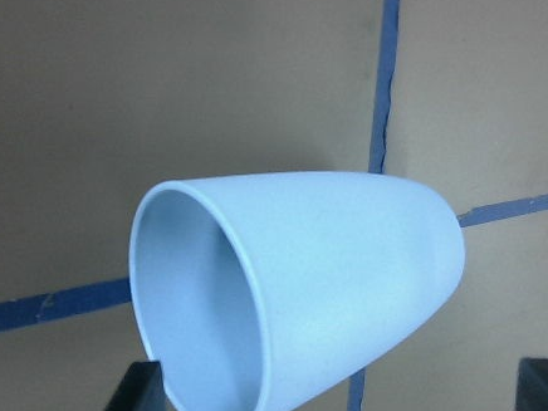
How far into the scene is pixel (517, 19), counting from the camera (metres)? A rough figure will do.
0.29 m from the camera.
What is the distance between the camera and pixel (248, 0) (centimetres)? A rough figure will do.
The depth is 21 cm.
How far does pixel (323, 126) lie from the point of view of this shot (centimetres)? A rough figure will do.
It's 24 cm away.
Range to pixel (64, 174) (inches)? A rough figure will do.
Close to 7 in.
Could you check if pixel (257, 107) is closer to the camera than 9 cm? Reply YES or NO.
NO
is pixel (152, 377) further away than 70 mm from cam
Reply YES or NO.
YES
